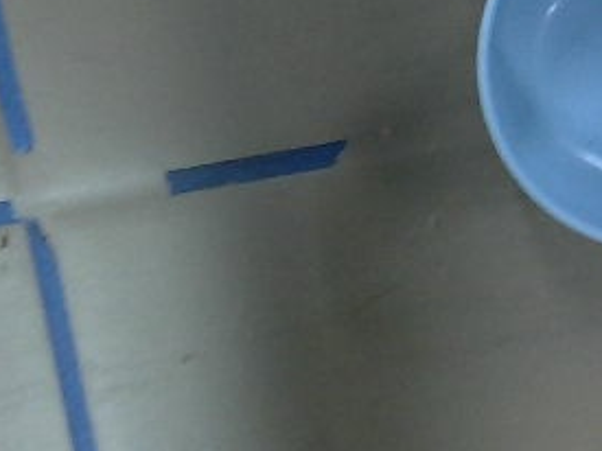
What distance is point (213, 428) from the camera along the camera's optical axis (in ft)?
1.38

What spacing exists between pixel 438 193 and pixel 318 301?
0.215 ft

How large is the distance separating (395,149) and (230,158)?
0.07m

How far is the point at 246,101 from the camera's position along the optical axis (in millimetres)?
407

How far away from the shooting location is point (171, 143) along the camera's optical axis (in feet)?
1.34

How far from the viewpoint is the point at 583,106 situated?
40.8cm

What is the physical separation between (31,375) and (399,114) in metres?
0.19

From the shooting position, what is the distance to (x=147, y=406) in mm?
420

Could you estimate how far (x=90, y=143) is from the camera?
40.6 cm

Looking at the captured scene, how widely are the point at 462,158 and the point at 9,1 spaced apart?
0.629 ft

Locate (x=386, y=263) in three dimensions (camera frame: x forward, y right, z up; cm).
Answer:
(41.6, 3.5, -1.6)

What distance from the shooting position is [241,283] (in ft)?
1.36

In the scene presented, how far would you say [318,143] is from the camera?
410mm

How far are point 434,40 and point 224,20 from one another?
0.08 metres

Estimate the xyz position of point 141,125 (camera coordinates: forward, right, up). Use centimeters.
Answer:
(40.6, -6.4, 4.0)

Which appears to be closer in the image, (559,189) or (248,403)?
(559,189)

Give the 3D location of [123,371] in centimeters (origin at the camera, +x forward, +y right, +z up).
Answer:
(41.8, -7.4, -6.1)

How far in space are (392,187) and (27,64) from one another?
6.10 inches

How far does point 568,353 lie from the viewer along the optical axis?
0.42 meters
